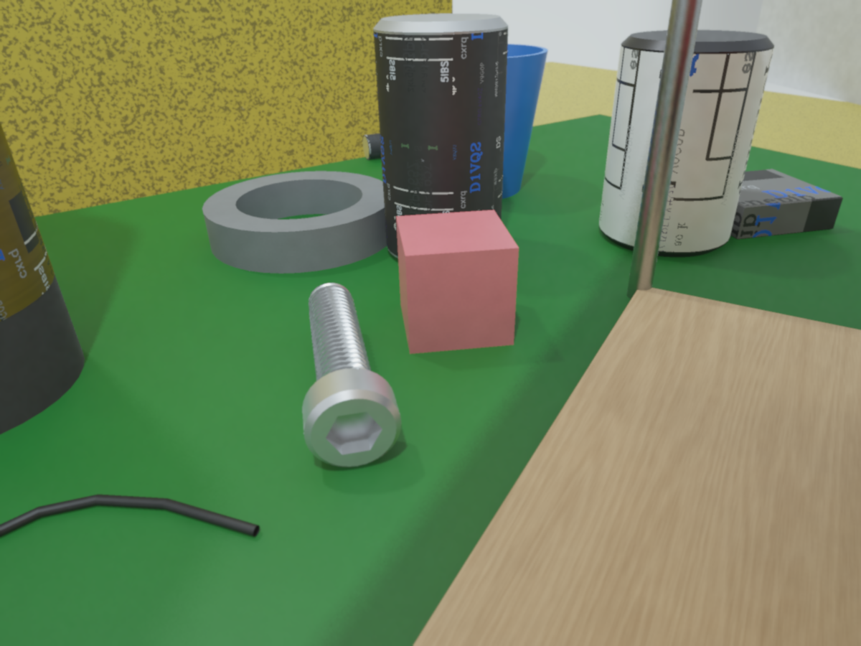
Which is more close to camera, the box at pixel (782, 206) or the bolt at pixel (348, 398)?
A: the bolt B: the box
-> A
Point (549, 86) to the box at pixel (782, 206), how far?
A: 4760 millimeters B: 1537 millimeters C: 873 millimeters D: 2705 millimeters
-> A
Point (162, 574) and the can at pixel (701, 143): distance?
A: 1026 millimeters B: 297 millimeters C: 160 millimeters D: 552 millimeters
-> B
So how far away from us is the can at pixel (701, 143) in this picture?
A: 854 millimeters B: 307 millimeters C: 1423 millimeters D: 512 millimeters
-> B
